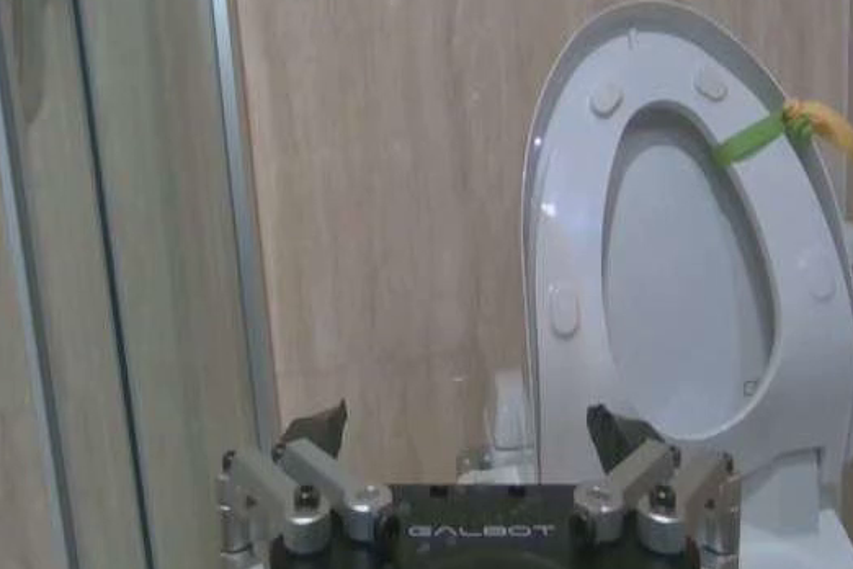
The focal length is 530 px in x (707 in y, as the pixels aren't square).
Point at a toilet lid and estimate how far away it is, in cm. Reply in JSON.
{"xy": [692, 283], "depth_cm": 66.7}
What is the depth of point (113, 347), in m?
0.573
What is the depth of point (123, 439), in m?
0.563
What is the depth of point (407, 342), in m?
0.935
